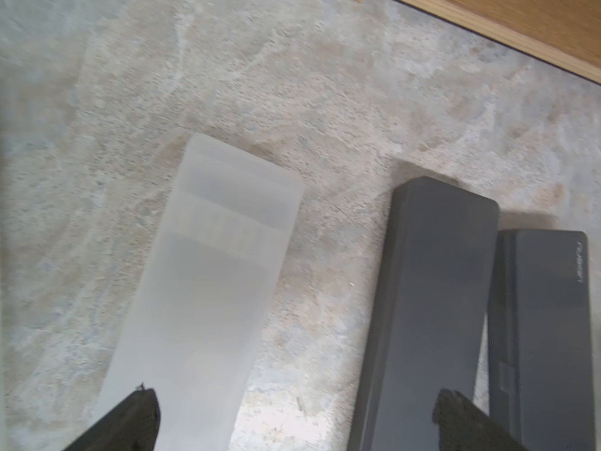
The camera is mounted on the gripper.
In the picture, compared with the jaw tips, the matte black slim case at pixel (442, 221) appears higher.
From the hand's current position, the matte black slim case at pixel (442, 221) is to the right.
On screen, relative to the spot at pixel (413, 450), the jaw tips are higher.
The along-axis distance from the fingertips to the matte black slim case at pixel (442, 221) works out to 4.3in.
